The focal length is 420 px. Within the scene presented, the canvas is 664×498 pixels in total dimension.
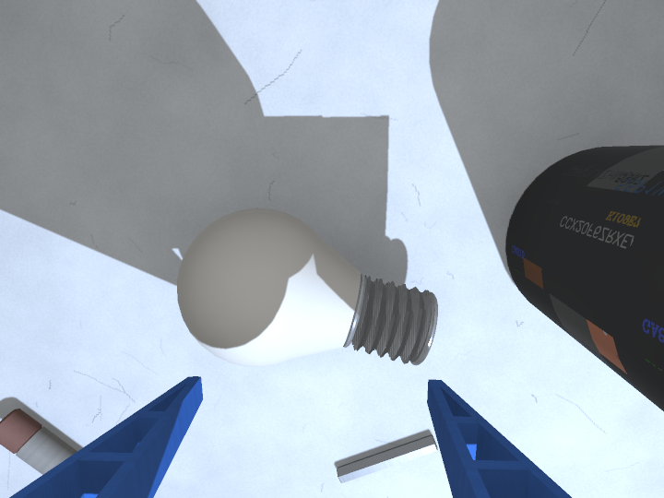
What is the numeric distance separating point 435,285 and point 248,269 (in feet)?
0.266

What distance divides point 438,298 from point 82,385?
15.5 centimetres

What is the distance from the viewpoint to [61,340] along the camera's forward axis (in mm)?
174

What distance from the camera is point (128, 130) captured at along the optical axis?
0.154 m

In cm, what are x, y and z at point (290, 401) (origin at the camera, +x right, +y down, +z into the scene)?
(-1.8, 6.5, 17.7)

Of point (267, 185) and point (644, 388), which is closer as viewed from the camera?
point (644, 388)

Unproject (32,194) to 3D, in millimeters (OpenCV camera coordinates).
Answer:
(-115, -21, 161)

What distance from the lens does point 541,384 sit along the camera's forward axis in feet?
0.564

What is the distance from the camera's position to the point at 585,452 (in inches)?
7.03

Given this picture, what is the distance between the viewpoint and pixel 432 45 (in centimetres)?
14.4

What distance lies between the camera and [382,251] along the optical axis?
161mm

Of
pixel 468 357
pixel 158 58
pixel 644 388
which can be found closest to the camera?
pixel 644 388

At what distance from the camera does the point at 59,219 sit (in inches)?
6.39

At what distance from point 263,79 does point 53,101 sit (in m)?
0.078

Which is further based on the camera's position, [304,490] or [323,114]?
[304,490]

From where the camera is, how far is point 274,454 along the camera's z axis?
183 mm

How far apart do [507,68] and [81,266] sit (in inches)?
6.96

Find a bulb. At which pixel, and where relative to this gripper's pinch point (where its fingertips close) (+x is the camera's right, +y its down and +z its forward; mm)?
[292, 296], offset (-6, -28, -7)
